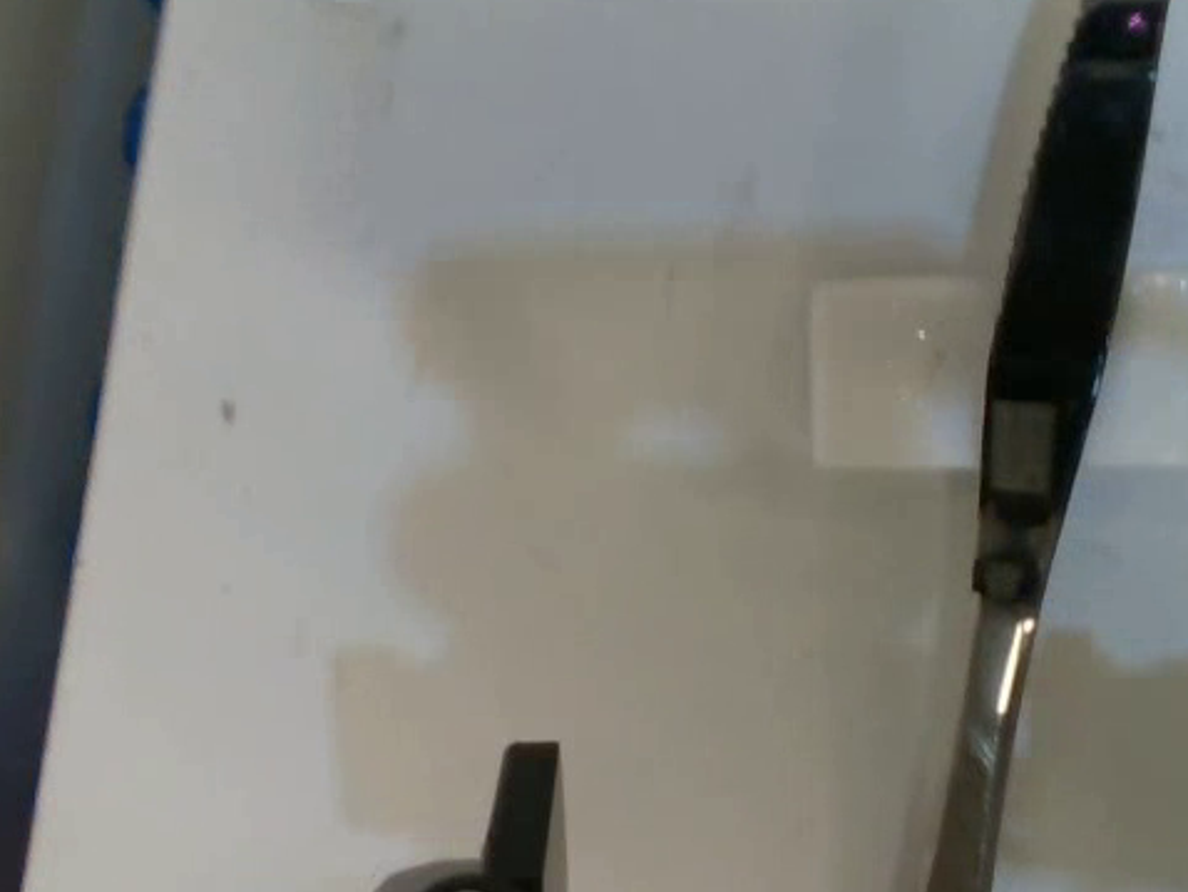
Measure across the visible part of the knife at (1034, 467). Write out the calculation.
Actual size ≈ 1.5 cm
Endpoints: (979, 457), (1074, 475)
Size in the image = sqrt((1074 - 979)^2 + (475 - 457)^2) = 97 px
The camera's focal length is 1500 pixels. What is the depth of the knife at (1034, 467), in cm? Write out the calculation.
Depth = focal length * actual size / size in the image = 1500 * 1.5 / 97 = 23.2 cm
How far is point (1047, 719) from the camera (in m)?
0.264
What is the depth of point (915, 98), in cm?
25.2
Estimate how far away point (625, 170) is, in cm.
26.6
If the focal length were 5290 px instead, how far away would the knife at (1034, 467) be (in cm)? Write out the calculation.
Depth = focal length * actual size / size in the image = 5290 * 1.5 / 97 = 81.8 cm
